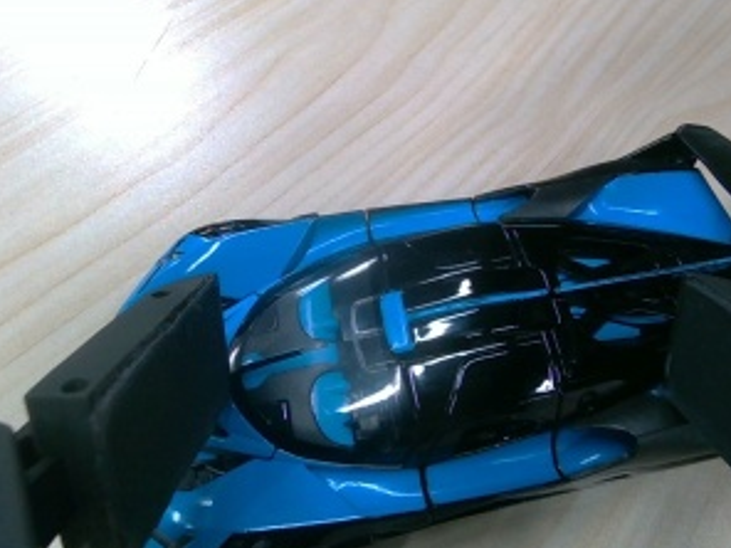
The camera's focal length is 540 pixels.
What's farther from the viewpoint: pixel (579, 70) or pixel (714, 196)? Pixel (579, 70) is further away.
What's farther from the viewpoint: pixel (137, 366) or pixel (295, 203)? Pixel (295, 203) is further away.
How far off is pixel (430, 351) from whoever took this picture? It's about 3.6 inches away.
